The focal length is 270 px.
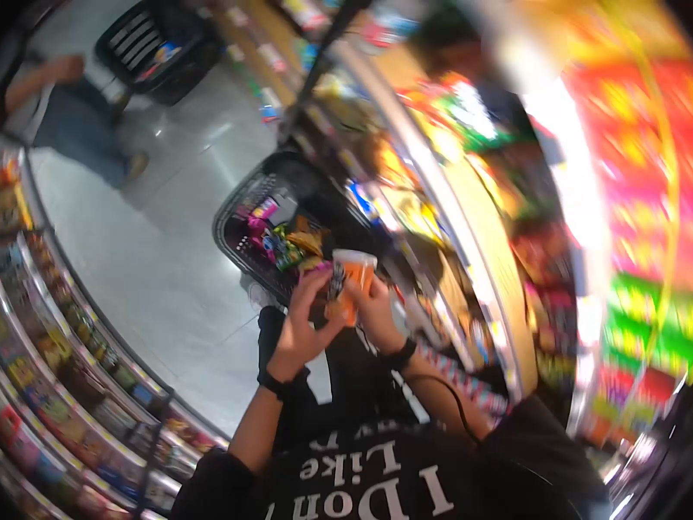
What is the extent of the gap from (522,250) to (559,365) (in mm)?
425

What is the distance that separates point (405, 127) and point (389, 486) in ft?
1.648

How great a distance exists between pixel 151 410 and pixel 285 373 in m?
1.175

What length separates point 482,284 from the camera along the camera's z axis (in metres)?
0.533

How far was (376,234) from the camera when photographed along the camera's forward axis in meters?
0.962

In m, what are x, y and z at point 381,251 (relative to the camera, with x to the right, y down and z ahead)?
(0.133, -0.032, 1.023)

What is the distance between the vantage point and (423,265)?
2.611ft

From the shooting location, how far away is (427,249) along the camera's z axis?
78.2 centimetres

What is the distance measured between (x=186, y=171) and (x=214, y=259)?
1.466 ft

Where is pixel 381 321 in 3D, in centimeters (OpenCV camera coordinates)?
(5.3, 9.3, 39.7)

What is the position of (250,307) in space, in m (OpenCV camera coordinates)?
(-0.446, 0.221, 1.177)

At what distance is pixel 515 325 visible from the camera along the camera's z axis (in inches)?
23.22

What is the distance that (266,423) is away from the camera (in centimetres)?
34.3

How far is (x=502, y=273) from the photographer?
0.537 metres

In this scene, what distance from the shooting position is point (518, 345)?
1.986 ft

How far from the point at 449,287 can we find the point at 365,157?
483mm

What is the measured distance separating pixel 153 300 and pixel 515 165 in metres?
1.642

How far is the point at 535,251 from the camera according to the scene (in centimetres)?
47.1
